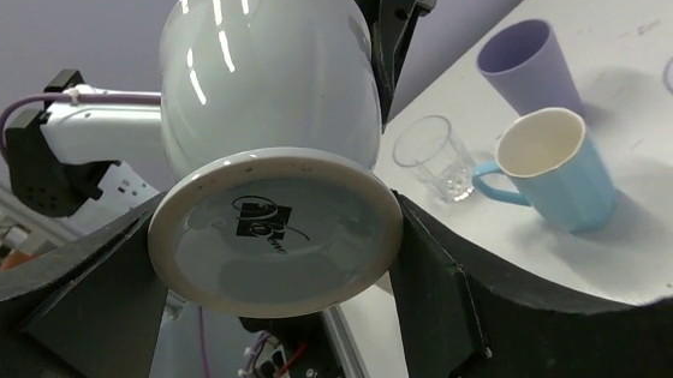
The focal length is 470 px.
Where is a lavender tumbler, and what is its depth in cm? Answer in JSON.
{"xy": [543, 82], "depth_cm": 51.2}
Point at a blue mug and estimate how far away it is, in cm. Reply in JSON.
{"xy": [548, 156], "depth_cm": 47.2}
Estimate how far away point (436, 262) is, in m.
0.09
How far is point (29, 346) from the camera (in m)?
0.07
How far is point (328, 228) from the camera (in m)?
0.12
